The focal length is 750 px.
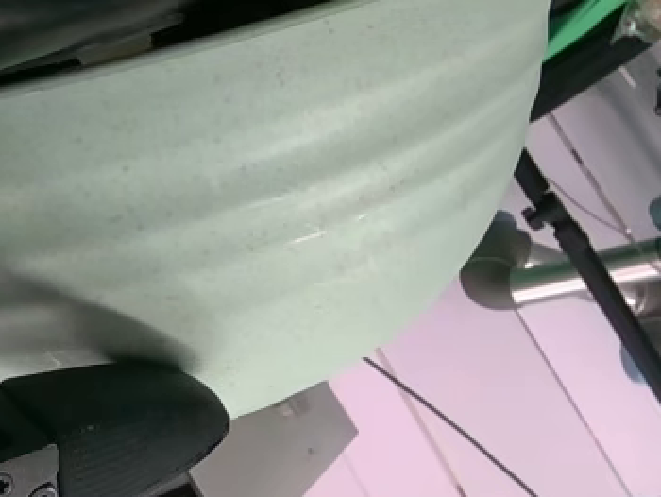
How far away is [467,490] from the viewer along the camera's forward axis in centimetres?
214.7

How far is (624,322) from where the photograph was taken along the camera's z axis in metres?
0.769

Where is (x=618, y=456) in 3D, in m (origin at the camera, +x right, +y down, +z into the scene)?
(0.713, 0.516, 1.966)

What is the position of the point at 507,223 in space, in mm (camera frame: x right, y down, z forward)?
(347, -51, 1520)

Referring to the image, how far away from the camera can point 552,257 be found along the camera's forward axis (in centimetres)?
150.1

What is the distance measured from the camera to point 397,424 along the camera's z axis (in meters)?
2.208

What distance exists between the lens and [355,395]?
7.441ft

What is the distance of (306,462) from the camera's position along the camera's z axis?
1.593m

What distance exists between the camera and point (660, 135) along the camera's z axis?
4.765ft

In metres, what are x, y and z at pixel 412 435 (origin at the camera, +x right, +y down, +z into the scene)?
(0.227, 0.529, 2.188)

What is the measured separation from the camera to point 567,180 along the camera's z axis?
1.766 m

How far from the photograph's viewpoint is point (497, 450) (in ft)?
6.857
